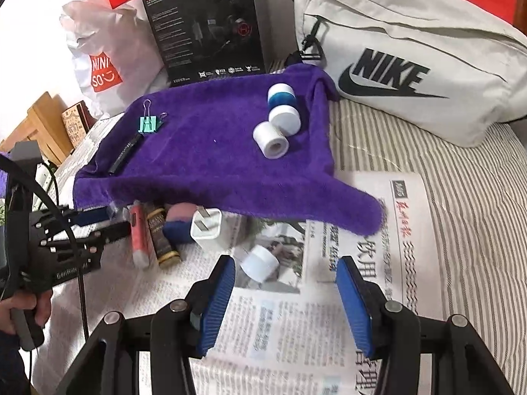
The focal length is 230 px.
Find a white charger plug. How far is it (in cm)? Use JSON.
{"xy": [206, 228], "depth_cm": 18.1}
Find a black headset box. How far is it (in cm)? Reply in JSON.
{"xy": [208, 22], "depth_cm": 30.3}
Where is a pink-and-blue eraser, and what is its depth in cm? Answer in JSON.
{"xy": [178, 222], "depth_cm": 19.3}
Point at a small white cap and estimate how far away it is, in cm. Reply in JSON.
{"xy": [260, 262], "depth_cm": 16.8}
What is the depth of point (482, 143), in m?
0.248
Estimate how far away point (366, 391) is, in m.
0.116
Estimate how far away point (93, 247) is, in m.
0.156
